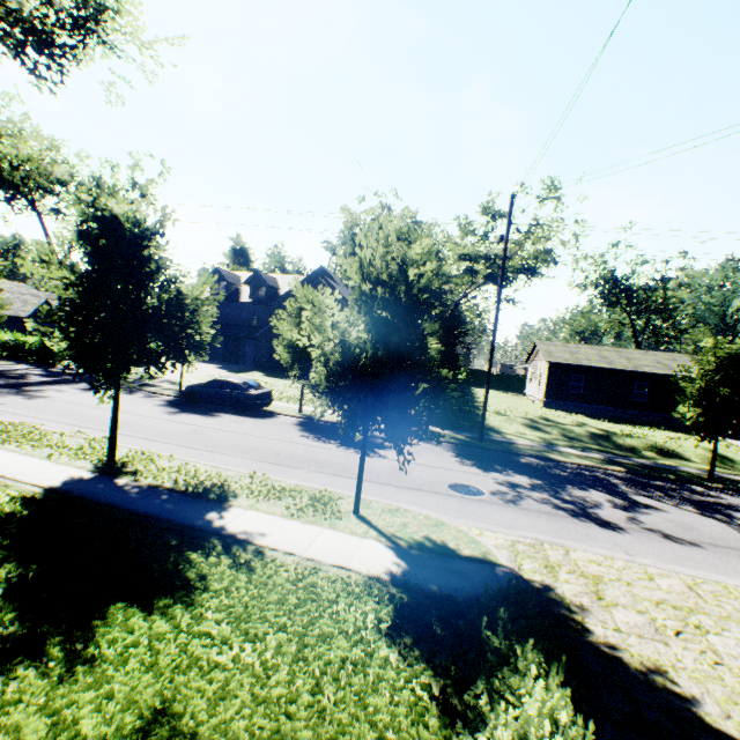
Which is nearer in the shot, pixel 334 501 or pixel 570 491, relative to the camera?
pixel 334 501

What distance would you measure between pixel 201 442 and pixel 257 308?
29932mm

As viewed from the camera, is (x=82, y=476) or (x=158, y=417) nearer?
(x=82, y=476)

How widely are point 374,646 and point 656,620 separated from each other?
480 centimetres

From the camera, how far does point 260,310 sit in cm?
4059

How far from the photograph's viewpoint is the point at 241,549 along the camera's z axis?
21.3 ft

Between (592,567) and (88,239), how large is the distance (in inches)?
528

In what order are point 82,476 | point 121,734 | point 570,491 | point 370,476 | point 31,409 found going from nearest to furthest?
point 121,734, point 82,476, point 370,476, point 570,491, point 31,409

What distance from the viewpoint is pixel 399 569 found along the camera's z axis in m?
6.41

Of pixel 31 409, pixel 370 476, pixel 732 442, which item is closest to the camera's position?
pixel 370 476

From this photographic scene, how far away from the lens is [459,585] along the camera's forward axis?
6148 millimetres

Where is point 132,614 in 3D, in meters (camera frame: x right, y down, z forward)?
(-2.85, 2.93, 4.43)

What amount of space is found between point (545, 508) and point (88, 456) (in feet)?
41.7

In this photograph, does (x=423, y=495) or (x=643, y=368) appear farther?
(x=643, y=368)

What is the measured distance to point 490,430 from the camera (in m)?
22.3

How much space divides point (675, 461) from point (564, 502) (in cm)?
1321

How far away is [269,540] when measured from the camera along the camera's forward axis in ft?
22.5

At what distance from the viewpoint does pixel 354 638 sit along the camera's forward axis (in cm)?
457

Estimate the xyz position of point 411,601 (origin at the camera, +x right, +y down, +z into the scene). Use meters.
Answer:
(0.60, 3.37, 5.38)

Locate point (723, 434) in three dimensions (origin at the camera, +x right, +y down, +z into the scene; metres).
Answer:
(14.22, 2.58, 14.89)

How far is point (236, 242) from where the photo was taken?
243 feet

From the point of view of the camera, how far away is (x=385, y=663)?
4.18 meters

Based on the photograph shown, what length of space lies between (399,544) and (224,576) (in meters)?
3.29
